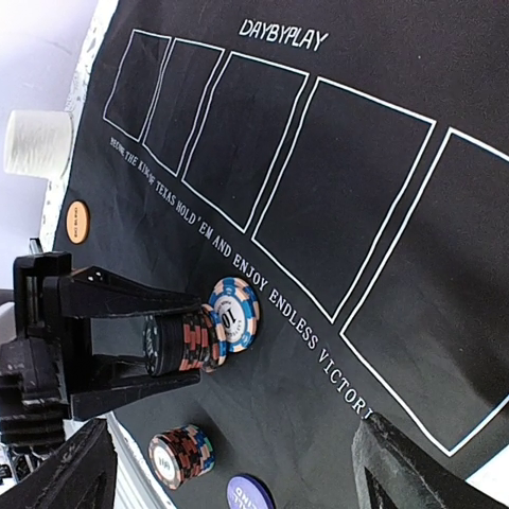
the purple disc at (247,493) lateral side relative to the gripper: right
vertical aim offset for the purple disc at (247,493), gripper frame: 5 in down
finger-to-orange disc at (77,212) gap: 14 in
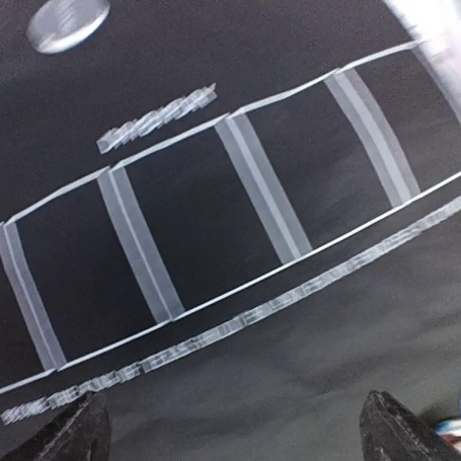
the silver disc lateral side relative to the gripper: left
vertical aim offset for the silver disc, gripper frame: 6 in up
